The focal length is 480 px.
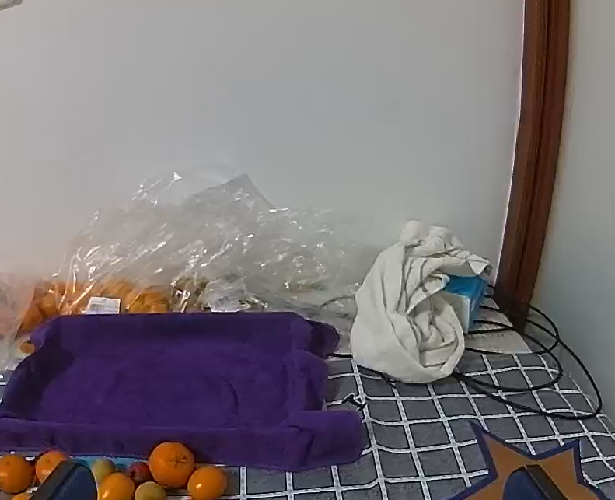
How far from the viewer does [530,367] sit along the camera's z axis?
1.799ft

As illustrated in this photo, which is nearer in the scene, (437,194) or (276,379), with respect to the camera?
(276,379)

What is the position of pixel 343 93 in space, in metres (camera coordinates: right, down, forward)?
(0.050, -0.224, 0.657)

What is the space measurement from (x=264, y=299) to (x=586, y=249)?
45.3 centimetres

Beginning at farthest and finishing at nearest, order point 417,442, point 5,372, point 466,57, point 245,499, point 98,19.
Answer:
1. point 466,57
2. point 98,19
3. point 5,372
4. point 417,442
5. point 245,499

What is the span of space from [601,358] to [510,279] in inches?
9.34

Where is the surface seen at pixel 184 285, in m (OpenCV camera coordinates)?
(-0.170, 0.047, 0.648)

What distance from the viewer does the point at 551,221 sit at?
0.682 metres

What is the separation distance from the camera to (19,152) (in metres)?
0.627

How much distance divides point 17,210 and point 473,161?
28.20 inches

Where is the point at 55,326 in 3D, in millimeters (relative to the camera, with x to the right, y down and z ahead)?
(-330, 91, 560)

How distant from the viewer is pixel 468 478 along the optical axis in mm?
387

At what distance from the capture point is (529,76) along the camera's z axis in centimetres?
63.9

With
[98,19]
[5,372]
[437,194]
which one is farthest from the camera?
[437,194]

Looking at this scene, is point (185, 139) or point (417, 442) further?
point (185, 139)

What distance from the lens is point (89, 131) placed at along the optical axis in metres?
0.633

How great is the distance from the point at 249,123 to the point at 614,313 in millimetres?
553

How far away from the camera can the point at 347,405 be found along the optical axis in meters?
0.484

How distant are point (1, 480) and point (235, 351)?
0.312 m

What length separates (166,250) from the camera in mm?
669

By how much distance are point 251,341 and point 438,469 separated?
277 mm

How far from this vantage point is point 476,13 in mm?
620

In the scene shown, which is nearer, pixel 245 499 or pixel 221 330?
pixel 245 499
